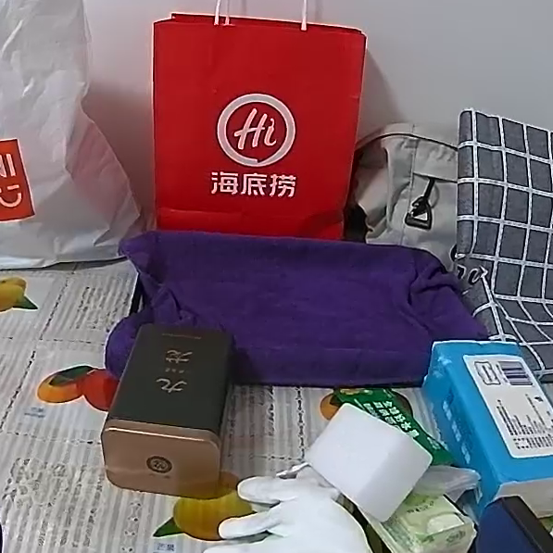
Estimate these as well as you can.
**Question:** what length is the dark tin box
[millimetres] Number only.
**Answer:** 131

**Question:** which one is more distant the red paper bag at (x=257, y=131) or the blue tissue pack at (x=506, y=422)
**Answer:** red paper bag

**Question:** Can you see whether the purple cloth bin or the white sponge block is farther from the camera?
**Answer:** purple cloth bin

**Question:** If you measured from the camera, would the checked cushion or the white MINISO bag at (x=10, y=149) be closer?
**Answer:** white MINISO bag

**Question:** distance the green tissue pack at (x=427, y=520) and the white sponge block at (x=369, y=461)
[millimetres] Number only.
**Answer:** 58

